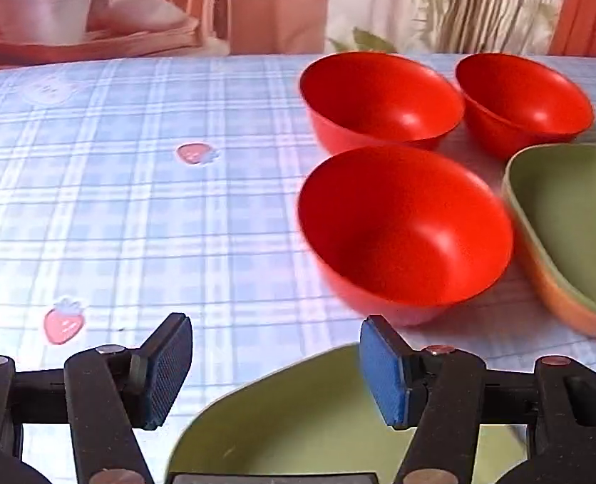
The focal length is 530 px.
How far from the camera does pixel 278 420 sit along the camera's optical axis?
0.798 feet

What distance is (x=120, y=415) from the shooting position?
7.6cm

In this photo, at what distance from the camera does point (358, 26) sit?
0.603 meters

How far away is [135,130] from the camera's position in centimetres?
41.6

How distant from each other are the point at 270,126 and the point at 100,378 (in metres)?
0.358

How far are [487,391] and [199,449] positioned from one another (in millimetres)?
166

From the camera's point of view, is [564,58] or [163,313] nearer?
[163,313]

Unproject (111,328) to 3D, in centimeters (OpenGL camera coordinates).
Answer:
(-10.5, -5.0, -29.0)

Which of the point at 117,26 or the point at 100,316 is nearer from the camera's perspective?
the point at 100,316

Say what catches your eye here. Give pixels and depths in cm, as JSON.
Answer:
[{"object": "worktop", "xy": [33, 217], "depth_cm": 34.3}, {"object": "green plate", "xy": [304, 438], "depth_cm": 24.3}]

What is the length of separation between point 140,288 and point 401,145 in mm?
179

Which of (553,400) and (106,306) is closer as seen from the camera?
(553,400)

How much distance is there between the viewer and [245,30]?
608 mm

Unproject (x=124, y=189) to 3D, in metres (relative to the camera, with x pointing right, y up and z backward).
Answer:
(-0.124, 0.036, -0.367)

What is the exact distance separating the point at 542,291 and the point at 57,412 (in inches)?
11.04

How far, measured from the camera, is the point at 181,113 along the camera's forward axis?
0.434 m

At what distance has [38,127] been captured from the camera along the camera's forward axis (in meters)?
0.414

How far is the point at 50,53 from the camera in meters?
0.603
